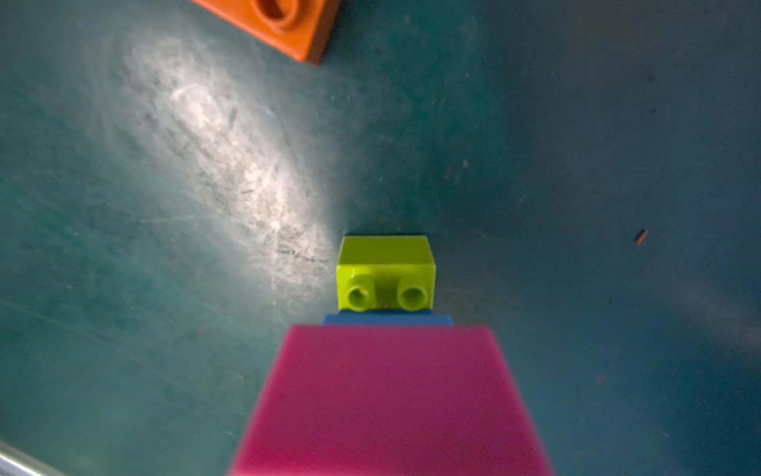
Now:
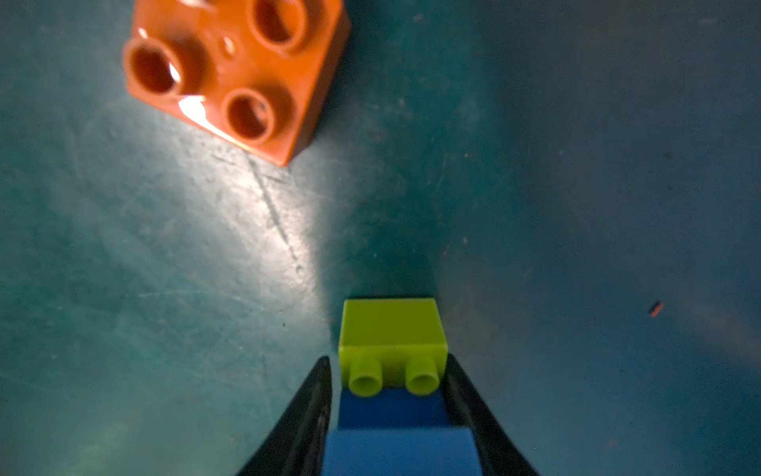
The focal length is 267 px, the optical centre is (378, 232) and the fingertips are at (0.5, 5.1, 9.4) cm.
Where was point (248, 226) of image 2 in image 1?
[261, 146]
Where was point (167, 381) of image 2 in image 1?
[180, 314]
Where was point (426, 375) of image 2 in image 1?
[416, 289]
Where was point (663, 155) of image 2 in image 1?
[647, 77]
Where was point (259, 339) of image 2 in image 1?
[268, 268]
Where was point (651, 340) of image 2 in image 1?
[636, 270]
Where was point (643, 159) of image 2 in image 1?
[628, 81]
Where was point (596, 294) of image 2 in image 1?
[586, 221]
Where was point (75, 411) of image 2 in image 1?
[89, 348]
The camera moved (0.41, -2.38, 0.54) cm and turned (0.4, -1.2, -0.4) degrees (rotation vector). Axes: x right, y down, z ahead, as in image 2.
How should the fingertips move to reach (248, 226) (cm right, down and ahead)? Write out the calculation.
Match in image 1: (261, 146)
Lens distortion: small
With the camera's turn undone = (261, 146) rotated by (-0.4, 1.2, 0.4) degrees = (268, 148)
Parallax in y = 148 − 226 = -78 px
Pixels from centre = 148 − 232 = -84 px
Depth = (focal length × move down − pixels from centre × move ahead) ÷ parallax = (267 × (-2.38) − (-84) × 0.54) ÷ (-78) = (-635.46 − (-45.36)) ÷ (-78) = -590.1 ÷ (-78) = 7.6 cm
Right of the camera = (x − centre x) × depth ÷ focal length = (248 − 378) × 7.6 ÷ 267 = -3.7 cm
Down from the camera = (y − centre y) × depth ÷ focal length = (226 − 232) × 7.6 ÷ 267 = -0.2 cm
Offset = (right, down, depth) − fingertips = (-3.7, -0.2, 7.6) − (0.5, 5.1, 9.4) = (-4.2, -5.3, -1.8) cm
If I closed now, would that point be between the fingertips? no
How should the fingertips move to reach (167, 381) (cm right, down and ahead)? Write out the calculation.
Match in image 1: (180, 314)
Lens distortion: small
With the camera's turn undone = (180, 314) rotated by (-0.4, 1.2, 0.4) degrees = (188, 313)
Parallax in y = 313 − 381 = -68 px
Pixels from centre = 313 − 232 = 81 px
Depth = (focal length × move down − pixels from centre × move ahead) ÷ parallax = (267 × (-2.38) − 81 × 0.54) ÷ (-68) = (-635.46 − 43.74) ÷ (-68) = -679.2 ÷ (-68) = 10.0 cm
Right of the camera ≈ -7.9 cm
Down from the camera ≈ 5.2 cm
Offset = (right, down, depth) − fingertips = (-7.9, 5.2, 10.0) − (0.5, 5.1, 9.4) = (-8.4, 0.1, 0.6) cm
If I closed now, would that point be between the fingertips? no
